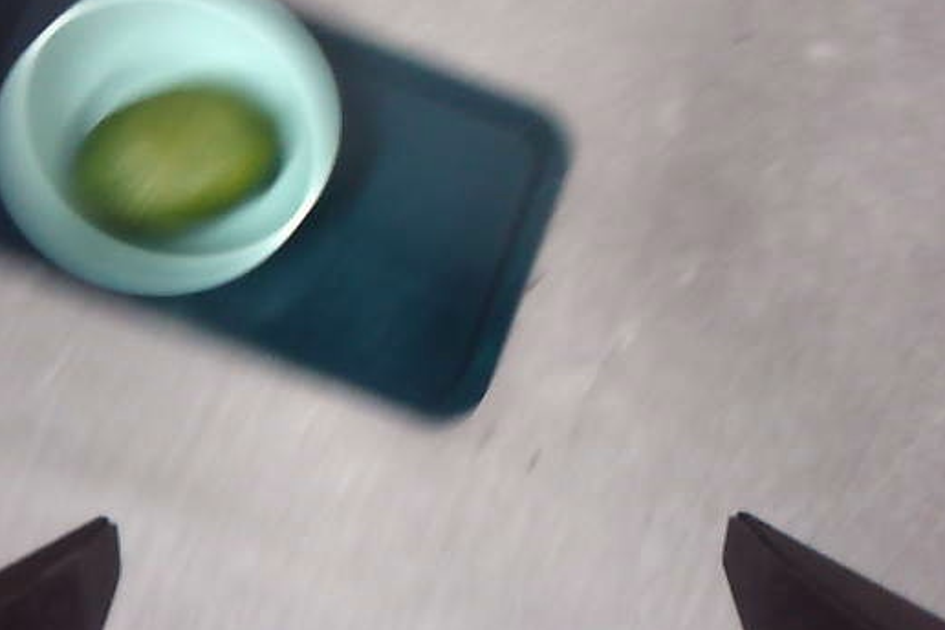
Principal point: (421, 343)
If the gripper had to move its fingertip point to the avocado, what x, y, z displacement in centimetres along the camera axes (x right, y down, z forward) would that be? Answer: [-9.5, -10.1, 19.4]
